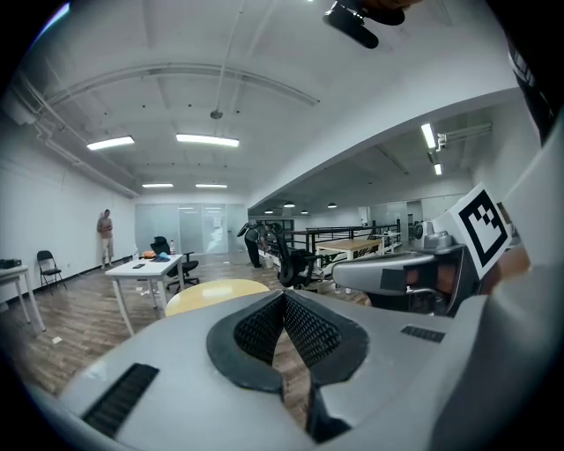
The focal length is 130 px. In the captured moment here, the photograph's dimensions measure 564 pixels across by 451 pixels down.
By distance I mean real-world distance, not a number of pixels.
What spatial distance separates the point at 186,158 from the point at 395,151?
724.3 centimetres

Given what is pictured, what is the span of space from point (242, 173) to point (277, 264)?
4.390 m

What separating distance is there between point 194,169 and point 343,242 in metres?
6.053

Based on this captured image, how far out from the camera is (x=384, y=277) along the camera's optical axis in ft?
0.326

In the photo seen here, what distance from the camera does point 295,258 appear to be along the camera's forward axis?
169.9 centimetres

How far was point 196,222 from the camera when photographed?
5.405m

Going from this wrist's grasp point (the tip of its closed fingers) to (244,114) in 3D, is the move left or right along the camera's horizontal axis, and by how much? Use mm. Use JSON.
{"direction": "left", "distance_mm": 895}

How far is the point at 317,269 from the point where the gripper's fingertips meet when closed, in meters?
1.666

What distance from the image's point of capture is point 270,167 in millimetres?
3964

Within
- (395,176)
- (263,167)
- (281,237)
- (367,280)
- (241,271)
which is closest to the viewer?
(367,280)

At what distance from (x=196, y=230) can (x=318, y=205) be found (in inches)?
237.54

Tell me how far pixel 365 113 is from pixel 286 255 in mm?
2153

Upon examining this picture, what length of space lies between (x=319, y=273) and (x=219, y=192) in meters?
6.038

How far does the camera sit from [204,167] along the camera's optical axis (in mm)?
4818

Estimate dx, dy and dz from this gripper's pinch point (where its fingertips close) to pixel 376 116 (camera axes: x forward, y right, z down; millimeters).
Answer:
(1053, 1140, -1395)

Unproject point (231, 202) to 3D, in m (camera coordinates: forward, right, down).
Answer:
(6.226, -2.559, -1.137)

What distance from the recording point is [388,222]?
614.4 centimetres

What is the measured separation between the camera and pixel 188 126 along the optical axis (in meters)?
2.429

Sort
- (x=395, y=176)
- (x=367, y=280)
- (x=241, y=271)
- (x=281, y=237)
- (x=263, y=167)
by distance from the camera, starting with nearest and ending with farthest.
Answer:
(x=367, y=280), (x=281, y=237), (x=241, y=271), (x=263, y=167), (x=395, y=176)

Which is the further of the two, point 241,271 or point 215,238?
point 215,238

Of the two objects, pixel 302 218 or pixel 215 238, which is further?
pixel 302 218

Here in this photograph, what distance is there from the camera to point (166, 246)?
221.8 cm

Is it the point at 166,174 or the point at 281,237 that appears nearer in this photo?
the point at 281,237

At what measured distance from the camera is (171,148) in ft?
10.154

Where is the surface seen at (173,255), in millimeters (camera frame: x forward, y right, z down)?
(1437, -1453, 404)

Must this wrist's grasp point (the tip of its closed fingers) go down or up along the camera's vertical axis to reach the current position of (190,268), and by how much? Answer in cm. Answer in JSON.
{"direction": "down", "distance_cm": 74.3}

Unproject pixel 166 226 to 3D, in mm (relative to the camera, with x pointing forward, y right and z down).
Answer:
(4756, -5118, 68)
